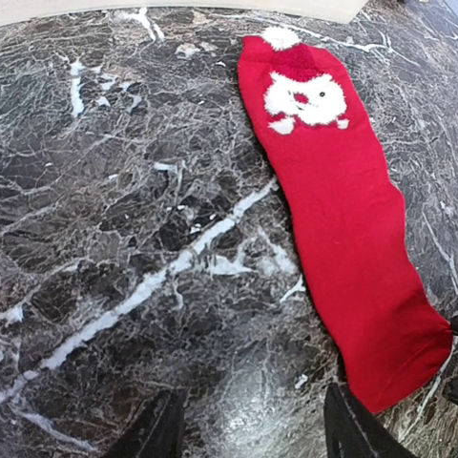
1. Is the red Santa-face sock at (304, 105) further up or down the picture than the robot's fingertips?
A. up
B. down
A
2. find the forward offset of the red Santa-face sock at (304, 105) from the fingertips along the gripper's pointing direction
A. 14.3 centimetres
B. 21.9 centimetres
A
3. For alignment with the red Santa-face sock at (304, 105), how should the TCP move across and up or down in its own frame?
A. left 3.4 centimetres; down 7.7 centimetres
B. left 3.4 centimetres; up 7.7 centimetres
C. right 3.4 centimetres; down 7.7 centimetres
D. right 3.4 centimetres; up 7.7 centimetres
D
